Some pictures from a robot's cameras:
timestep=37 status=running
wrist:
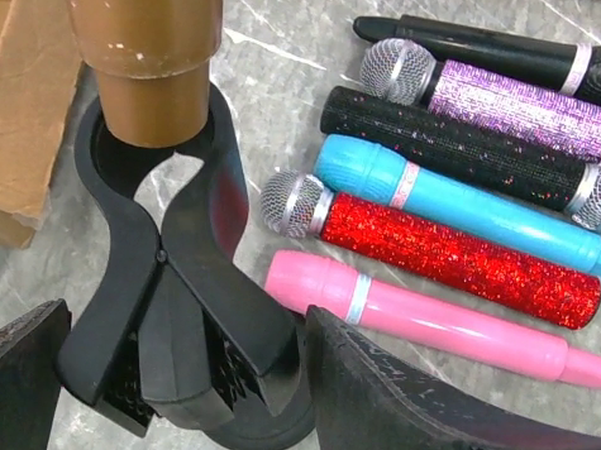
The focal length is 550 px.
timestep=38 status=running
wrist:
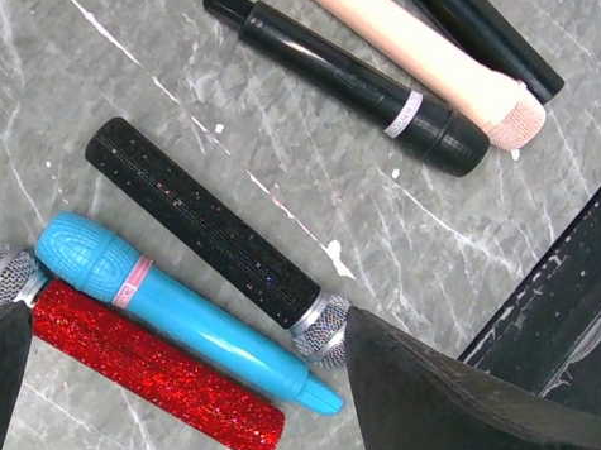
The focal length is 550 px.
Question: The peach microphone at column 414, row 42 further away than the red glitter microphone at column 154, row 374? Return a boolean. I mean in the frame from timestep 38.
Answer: True

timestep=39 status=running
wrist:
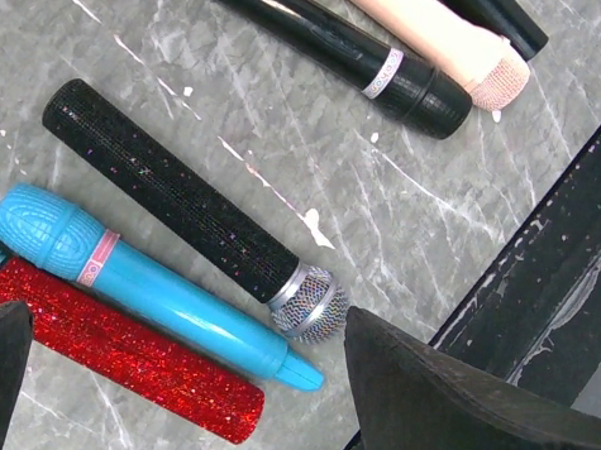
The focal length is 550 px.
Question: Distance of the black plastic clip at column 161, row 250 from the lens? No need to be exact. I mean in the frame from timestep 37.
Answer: Approximately 128 millimetres.

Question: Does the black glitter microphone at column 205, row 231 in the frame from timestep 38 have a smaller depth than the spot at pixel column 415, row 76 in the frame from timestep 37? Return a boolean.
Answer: True

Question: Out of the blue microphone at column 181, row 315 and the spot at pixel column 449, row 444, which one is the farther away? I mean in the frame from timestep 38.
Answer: The blue microphone at column 181, row 315.

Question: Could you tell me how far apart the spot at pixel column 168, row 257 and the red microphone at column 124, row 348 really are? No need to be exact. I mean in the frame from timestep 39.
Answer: Approximately 74 millimetres.

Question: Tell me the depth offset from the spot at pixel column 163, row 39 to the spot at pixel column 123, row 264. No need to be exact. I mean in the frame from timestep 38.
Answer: Approximately -70 millimetres.

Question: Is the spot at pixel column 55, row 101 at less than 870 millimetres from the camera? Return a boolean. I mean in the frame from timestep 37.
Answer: True

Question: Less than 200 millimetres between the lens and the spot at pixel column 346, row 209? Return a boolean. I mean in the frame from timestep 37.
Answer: False

